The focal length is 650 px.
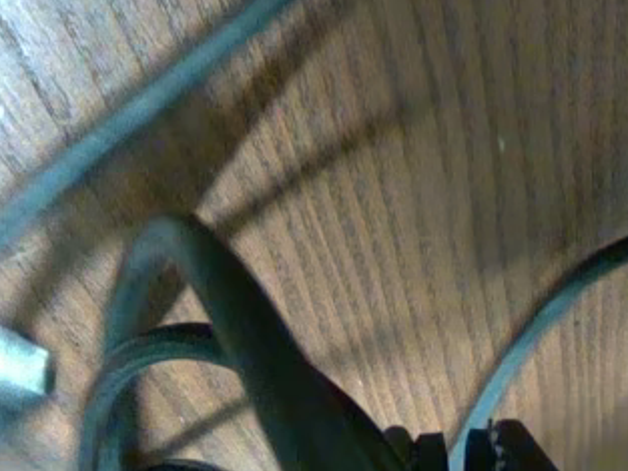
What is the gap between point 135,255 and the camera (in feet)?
0.358

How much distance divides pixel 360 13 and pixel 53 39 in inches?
1.52

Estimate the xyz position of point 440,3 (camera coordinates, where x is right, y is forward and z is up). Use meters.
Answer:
(0.018, 0.088, 0.033)

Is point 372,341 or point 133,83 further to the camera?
point 372,341

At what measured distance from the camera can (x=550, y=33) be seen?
0.309ft

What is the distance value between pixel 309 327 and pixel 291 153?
0.042 m

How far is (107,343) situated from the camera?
120 millimetres

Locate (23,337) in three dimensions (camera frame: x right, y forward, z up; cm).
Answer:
(-4.7, 11.6, -1.7)

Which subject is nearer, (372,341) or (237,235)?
(237,235)

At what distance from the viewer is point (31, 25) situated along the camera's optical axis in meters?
0.083

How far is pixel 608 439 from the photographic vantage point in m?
0.191

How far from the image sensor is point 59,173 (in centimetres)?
9.8

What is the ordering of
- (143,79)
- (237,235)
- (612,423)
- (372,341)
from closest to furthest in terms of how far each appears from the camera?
1. (143,79)
2. (237,235)
3. (372,341)
4. (612,423)

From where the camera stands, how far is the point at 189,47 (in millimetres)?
88

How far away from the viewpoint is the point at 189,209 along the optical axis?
0.345 ft

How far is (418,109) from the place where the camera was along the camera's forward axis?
100mm

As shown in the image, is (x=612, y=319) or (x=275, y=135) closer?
(x=275, y=135)

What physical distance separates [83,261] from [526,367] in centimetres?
10.3

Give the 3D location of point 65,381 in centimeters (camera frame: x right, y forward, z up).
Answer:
(-4.4, 12.4, -2.6)

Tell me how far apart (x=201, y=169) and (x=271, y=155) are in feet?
0.035

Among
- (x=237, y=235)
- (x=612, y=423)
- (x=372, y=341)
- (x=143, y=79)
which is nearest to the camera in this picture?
(x=143, y=79)

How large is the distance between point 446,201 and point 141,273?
53 mm

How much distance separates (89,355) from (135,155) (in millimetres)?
42
